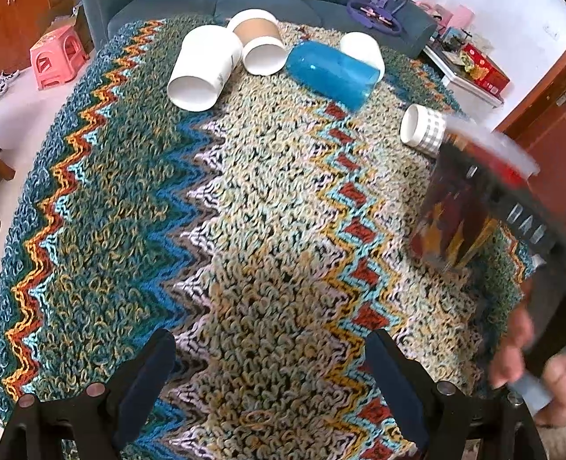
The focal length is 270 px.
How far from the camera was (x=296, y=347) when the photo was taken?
0.568 feet

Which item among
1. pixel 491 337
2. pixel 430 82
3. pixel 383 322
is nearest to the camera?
pixel 383 322

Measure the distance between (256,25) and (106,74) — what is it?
20.1cm

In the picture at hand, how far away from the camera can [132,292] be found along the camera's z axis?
6.44 inches

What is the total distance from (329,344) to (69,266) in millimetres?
205

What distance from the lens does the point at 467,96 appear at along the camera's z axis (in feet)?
4.252

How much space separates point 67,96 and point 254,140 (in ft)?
0.855

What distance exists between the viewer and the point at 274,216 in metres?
0.212

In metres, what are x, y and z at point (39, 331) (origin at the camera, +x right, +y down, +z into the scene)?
(-0.184, 0.070, 0.132)

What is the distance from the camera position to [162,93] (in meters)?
0.254

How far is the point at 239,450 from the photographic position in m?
0.134

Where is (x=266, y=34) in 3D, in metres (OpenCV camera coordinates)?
(-0.015, -0.234, 0.262)

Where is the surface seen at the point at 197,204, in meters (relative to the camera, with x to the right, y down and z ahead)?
(-0.067, -0.021, 0.206)

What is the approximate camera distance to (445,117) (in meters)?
0.259

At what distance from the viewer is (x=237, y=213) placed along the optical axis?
0.686 ft

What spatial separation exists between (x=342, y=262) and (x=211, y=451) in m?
0.172

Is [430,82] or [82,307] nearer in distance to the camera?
[82,307]

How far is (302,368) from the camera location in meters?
0.168

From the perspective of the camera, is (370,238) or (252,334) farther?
(370,238)

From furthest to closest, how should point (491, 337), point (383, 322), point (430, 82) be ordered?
point (430, 82), point (491, 337), point (383, 322)

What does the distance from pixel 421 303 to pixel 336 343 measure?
0.090m

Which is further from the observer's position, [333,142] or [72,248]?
[333,142]

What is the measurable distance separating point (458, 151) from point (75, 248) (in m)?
0.279
